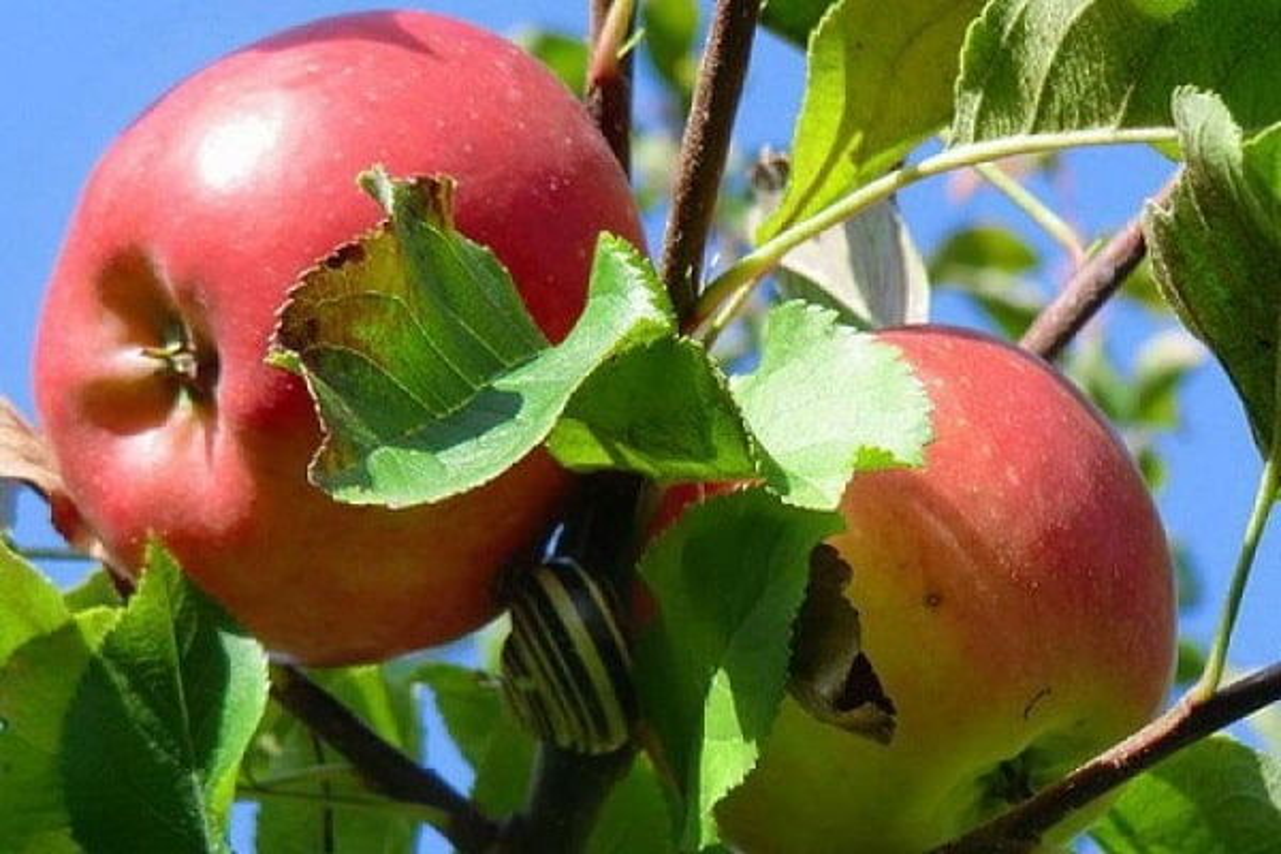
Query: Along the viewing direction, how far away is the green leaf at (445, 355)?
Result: Close to 423 mm.
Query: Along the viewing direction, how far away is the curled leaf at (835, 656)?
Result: Close to 440 mm.
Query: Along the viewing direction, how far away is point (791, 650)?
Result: Close to 435 mm.
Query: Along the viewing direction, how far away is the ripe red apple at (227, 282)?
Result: Close to 452 mm.
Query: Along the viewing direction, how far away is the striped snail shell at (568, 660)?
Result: Close to 458 mm.
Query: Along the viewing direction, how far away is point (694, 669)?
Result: Close to 443 mm.
